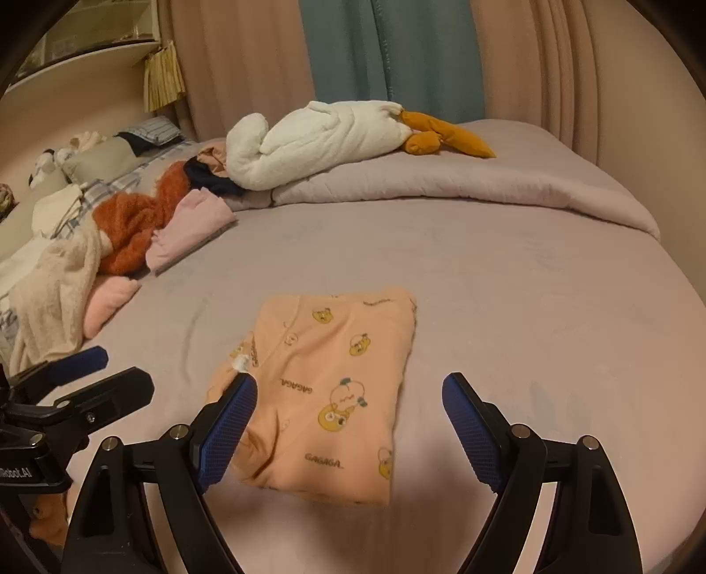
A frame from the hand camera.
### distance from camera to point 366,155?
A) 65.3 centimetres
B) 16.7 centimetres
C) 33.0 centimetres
A

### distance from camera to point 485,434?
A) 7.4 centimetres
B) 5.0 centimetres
A

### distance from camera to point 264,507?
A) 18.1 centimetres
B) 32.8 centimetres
A

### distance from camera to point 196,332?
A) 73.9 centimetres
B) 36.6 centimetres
B

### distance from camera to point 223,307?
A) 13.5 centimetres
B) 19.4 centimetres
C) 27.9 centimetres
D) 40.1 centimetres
D

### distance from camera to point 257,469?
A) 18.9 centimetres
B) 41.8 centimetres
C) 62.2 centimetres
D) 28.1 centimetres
A

